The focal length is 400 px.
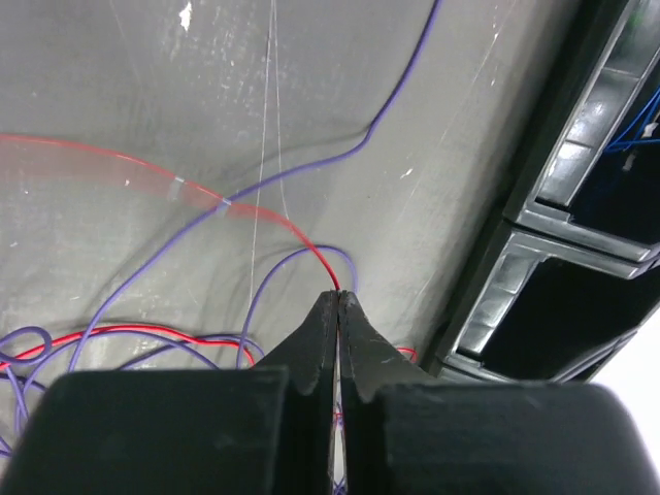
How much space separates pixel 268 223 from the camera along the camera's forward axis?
165mm

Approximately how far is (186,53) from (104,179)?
0.148 ft

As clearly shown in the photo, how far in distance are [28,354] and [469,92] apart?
0.204m

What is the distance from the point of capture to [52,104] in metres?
0.103

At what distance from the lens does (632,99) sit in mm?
161

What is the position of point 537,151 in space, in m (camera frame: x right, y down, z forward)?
(0.094, -0.045, 0.187)

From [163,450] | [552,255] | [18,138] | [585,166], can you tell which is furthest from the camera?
[552,255]

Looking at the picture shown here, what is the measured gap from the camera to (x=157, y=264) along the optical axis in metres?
0.150

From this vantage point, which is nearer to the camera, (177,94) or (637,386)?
(177,94)

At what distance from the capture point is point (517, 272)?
0.222m

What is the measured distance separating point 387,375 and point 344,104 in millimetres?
130

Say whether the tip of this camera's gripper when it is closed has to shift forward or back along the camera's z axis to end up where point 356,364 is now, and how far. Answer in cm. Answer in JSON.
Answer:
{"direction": "back", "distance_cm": 6.9}

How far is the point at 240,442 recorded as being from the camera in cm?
3.1

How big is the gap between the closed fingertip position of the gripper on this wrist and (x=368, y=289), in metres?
0.086

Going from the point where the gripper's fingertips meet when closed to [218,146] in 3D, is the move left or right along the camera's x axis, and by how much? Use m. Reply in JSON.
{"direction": "left", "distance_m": 0.040}

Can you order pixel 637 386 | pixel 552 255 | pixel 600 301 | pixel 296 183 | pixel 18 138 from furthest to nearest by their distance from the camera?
1. pixel 637 386
2. pixel 600 301
3. pixel 552 255
4. pixel 296 183
5. pixel 18 138

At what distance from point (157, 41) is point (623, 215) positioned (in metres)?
0.230

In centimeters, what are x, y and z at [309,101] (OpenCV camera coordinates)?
(-0.9, -5.1, 13.9)

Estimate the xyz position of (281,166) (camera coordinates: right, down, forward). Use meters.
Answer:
(-0.020, -0.030, 0.150)

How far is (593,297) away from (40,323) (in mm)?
384

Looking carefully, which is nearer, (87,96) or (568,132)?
(87,96)

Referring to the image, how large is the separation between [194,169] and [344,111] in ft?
0.191

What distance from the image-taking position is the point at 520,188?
0.197 meters

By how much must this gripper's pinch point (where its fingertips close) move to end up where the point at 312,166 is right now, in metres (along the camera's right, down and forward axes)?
(-0.010, -0.051, 0.009)

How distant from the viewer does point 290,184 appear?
158mm

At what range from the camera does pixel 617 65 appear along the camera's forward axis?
0.154 metres

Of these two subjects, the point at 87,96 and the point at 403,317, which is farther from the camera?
the point at 403,317
